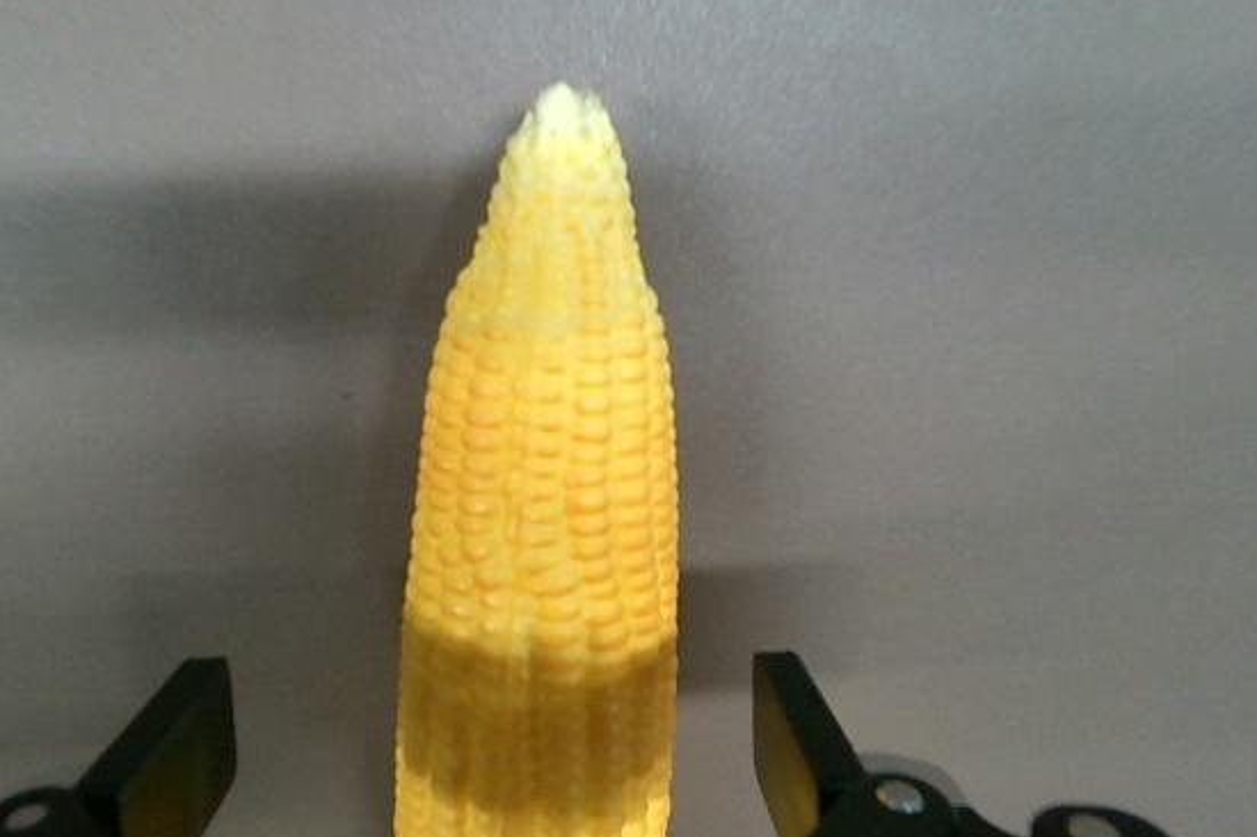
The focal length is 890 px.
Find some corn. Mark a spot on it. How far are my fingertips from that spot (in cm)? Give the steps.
Where the fingertips would meet: pixel (496, 666), depth ≈ 16.4 cm
Corn: pixel (535, 723), depth ≈ 13.4 cm
Forward = object depth − fingertip depth = 13.4 − 16.4 = -3.0 cm
Right of the fingertips ≈ 0.8 cm
Down from the fingertips ≈ -0.2 cm
Straight-line distance = √(forward² + right² + down²) = √((-3.0)² + 0.8² + (-0.2)²) = 3.1 cm
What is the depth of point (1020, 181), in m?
0.149
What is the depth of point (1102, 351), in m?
0.157
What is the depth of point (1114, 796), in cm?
18.1
